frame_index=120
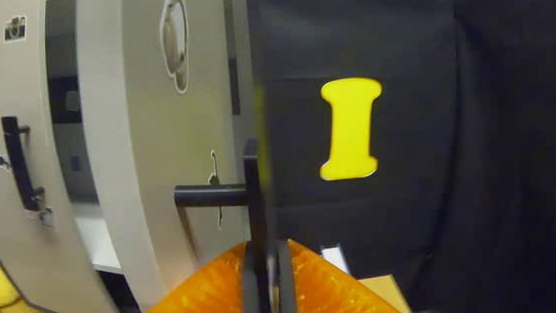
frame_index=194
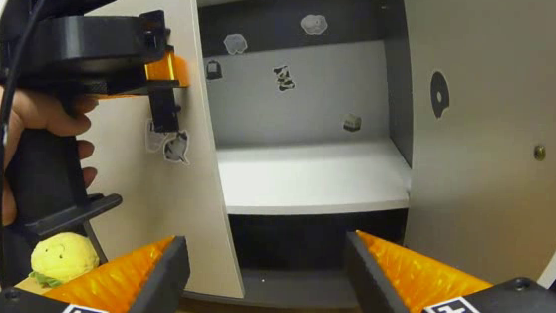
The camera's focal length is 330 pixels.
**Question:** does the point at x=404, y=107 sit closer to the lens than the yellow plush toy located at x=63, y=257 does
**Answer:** yep

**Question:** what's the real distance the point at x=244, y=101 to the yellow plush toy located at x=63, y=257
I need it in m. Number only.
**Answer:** 0.598

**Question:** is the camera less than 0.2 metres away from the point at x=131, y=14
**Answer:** nope

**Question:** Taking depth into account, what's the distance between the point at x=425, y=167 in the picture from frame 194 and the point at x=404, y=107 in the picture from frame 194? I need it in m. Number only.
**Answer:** 0.188

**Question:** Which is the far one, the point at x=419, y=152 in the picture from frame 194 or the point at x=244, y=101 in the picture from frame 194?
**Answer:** point at x=244, y=101 in the picture from frame 194

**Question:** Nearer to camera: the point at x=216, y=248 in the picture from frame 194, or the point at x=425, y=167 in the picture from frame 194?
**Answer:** point at x=425, y=167 in the picture from frame 194

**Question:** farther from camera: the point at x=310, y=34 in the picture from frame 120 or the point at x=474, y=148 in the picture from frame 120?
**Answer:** point at x=474, y=148 in the picture from frame 120

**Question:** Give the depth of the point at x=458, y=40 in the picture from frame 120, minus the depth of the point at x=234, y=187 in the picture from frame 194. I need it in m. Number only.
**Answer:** 0.241

